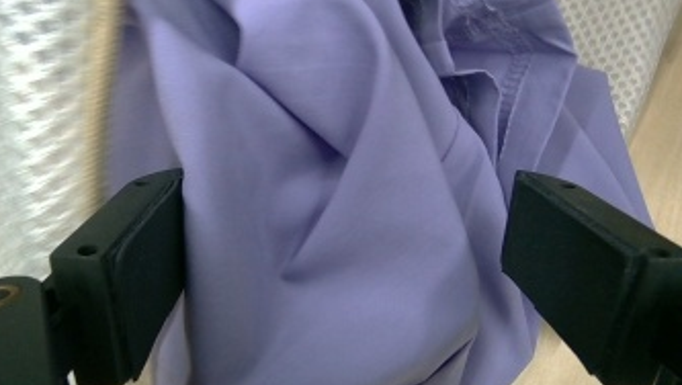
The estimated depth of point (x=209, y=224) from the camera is 8.5 centimeters.
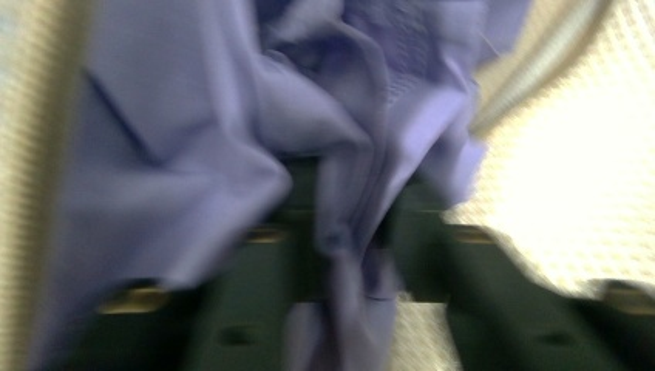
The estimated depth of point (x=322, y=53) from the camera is 9.7 centimeters.
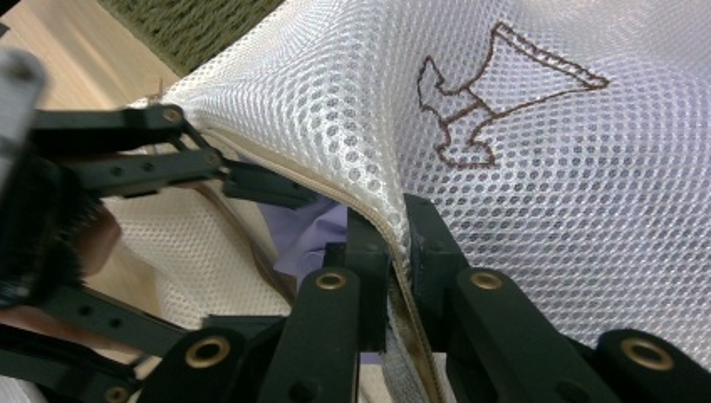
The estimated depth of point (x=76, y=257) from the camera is 12.5 centimeters.
